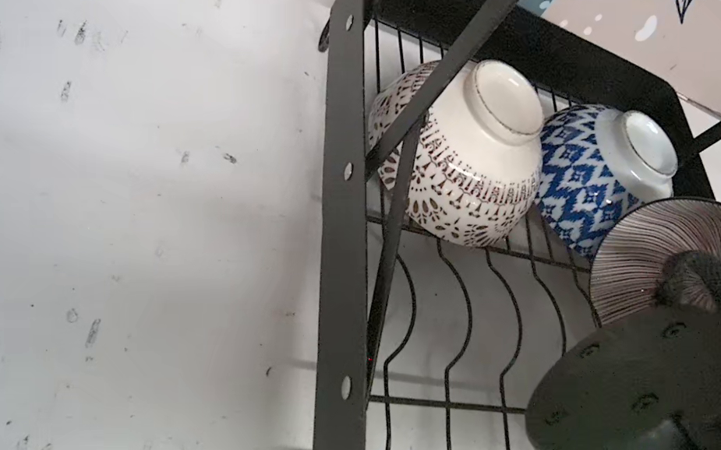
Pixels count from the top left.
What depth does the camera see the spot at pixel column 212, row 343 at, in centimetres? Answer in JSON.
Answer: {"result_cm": 24.6}
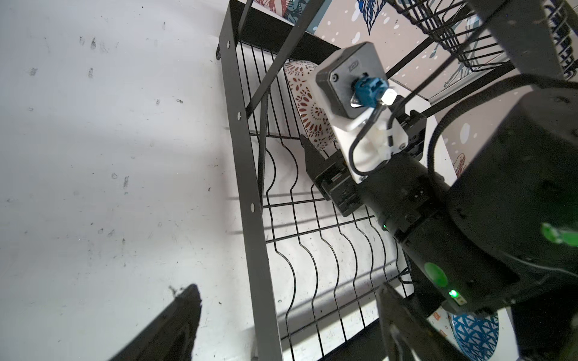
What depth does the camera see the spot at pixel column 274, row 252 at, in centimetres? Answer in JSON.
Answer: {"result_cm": 24.8}
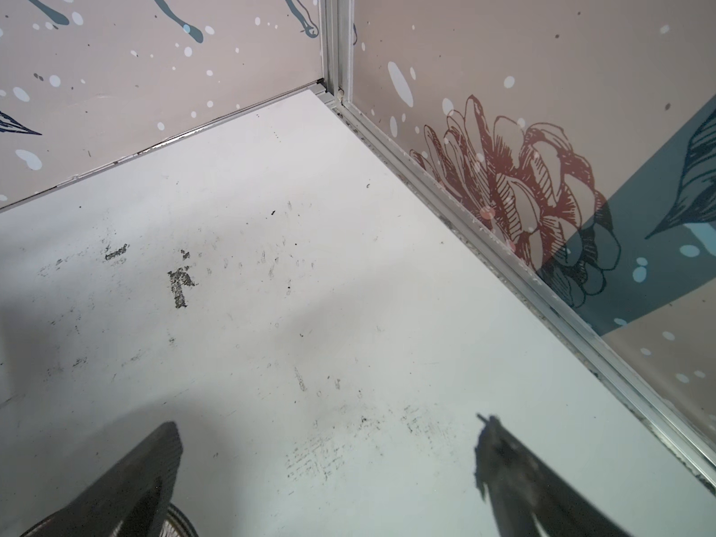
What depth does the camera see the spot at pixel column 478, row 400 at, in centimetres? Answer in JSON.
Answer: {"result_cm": 26.6}
